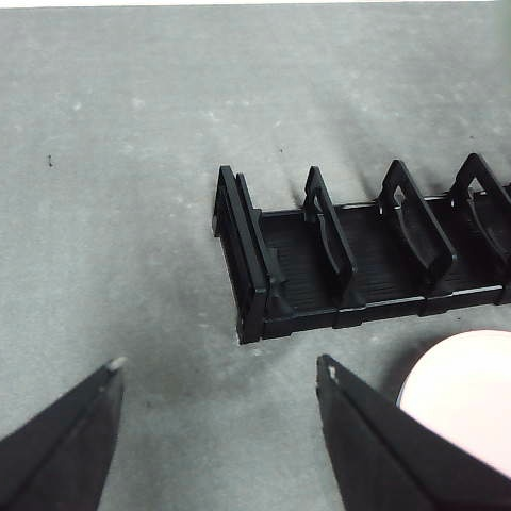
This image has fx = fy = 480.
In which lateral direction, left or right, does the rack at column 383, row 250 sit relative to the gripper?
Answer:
Right.
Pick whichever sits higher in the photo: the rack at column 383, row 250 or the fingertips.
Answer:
The rack at column 383, row 250.
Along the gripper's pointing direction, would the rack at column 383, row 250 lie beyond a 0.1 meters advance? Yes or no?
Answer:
Yes.
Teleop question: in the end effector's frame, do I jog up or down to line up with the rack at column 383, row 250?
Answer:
Down.
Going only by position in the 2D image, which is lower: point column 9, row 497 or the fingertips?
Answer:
Point column 9, row 497.
